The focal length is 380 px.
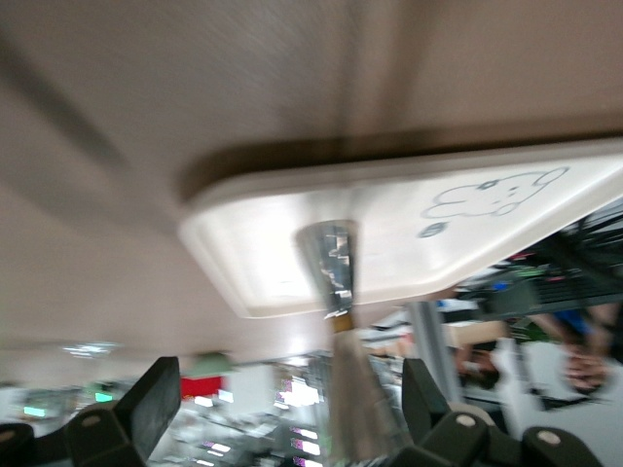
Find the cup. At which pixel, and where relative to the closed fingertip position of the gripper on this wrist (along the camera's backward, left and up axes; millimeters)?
(331, 268), offset (-57, -20, 44)

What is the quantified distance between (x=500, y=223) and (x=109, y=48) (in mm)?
247

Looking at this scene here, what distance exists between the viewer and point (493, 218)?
24.3cm

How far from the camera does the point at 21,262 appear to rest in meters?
0.197

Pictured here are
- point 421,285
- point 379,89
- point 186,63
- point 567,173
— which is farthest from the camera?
point 421,285

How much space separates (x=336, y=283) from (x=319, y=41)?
0.153 m

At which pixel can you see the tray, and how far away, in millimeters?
(244, 244), 218 millimeters

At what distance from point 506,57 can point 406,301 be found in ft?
1.505

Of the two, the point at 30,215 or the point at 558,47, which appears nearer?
the point at 558,47

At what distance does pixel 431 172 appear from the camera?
14.8cm

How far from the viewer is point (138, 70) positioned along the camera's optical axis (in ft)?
0.303

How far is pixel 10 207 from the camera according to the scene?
0.475 ft

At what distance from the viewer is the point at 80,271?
0.743 feet

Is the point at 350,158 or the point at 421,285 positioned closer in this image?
the point at 350,158

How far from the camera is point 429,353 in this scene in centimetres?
52.8

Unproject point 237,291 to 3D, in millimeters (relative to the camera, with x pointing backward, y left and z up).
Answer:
(-314, 65, -45)

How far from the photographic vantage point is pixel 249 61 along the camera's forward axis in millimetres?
95

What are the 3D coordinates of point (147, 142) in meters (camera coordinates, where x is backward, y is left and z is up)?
(-0.120, 0.053, 0.030)

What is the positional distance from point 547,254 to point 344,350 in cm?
26.5
